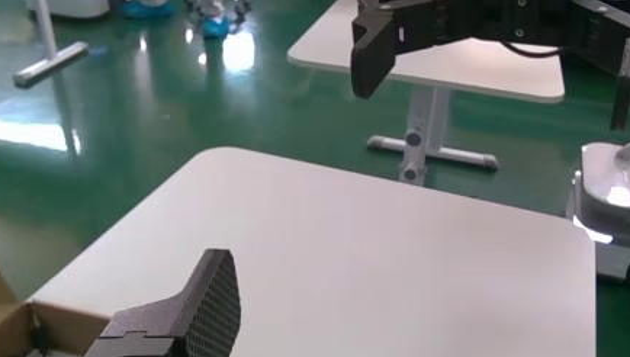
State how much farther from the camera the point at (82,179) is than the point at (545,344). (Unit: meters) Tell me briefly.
The point at (82,179) is 1.8 metres farther back.
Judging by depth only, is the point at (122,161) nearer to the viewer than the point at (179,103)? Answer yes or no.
yes
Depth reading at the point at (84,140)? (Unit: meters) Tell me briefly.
About 2.7 metres from the camera.
